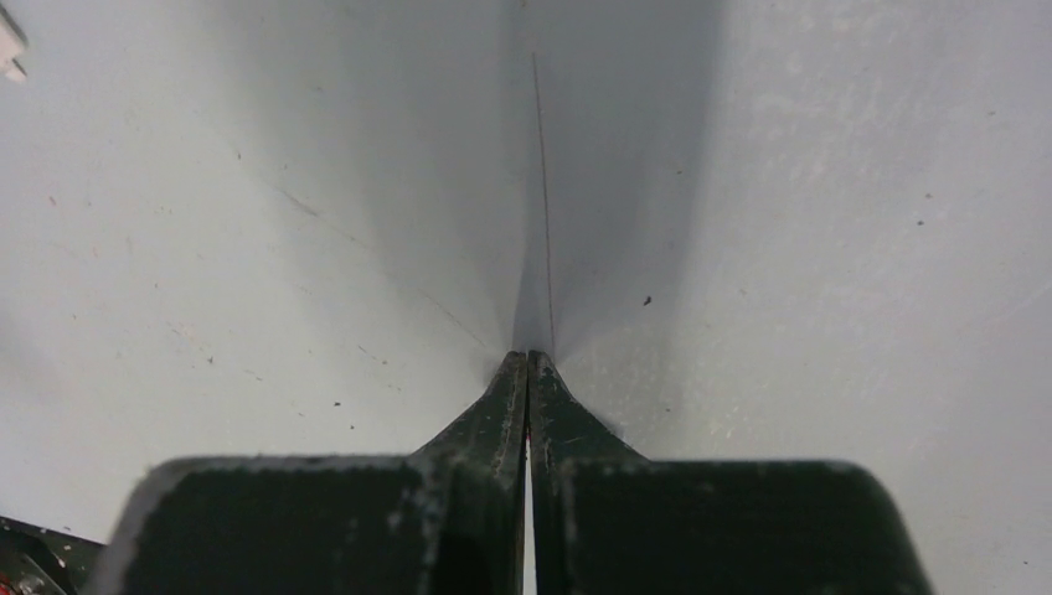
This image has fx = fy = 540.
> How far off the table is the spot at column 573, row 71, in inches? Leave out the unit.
0.0
